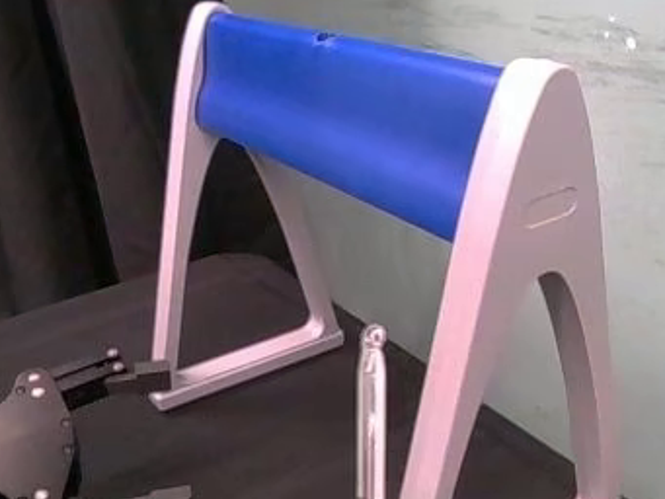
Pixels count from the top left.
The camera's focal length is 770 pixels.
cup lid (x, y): not found
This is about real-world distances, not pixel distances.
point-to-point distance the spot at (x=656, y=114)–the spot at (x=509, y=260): 45.7 centimetres
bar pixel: (x=352, y=121)
